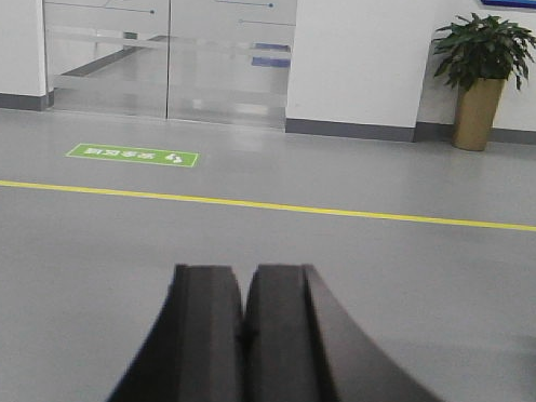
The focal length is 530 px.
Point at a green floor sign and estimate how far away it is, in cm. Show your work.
Pixel: (133, 156)
Edges: (71, 150), (197, 160)
Size in pixels = √((197 − 71)² + (160 − 150)²) = 126 px
Real size ≈ 74.6 cm
Distance from the camera = focal length × real size ÷ size in pixels = 530 × 74.6 ÷ 126 = 313.8 cm
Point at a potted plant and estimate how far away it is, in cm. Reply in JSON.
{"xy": [482, 68], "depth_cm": 359.0}
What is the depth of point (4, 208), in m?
2.363
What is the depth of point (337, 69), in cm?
379.5
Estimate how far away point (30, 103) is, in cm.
395.6
